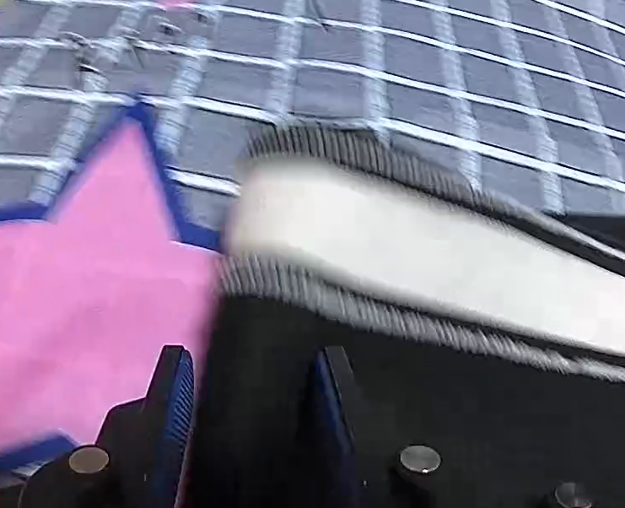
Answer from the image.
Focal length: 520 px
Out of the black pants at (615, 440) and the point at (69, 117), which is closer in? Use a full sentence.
Of the black pants at (615, 440) and the point at (69, 117), the camera is closer to the black pants at (615, 440).
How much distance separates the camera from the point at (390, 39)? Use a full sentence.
The range from the camera to the point at (390, 39) is 9.6 inches.
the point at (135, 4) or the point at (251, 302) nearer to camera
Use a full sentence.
In the comparison between the point at (135, 4) and the point at (251, 302), the closer to the camera is the point at (251, 302).
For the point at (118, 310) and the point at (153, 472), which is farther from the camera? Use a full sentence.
Of the point at (118, 310) and the point at (153, 472), the one farther from the camera is the point at (118, 310).
